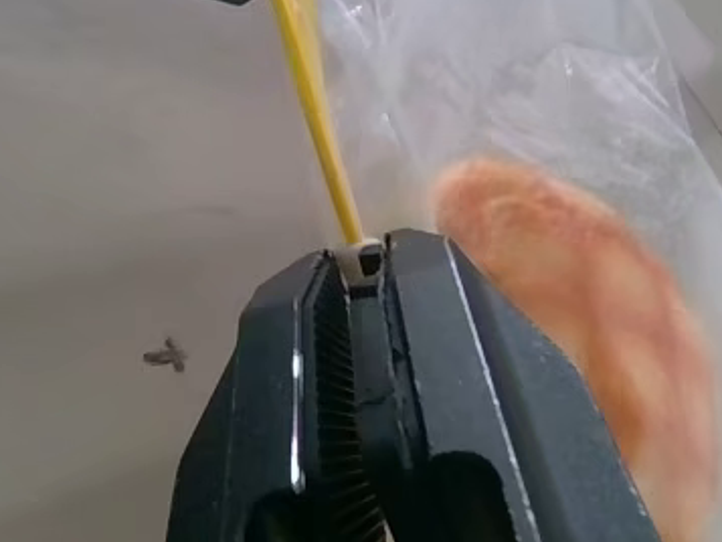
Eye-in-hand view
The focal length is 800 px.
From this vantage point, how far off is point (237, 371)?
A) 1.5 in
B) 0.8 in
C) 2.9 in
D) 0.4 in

C) 2.9 in

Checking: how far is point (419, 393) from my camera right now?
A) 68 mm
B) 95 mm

A) 68 mm

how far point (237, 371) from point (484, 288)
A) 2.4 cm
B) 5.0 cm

A) 2.4 cm

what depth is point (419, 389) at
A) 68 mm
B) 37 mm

A) 68 mm

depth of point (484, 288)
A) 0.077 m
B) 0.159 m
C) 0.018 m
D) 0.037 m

A) 0.077 m

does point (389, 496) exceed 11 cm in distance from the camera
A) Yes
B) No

B) No

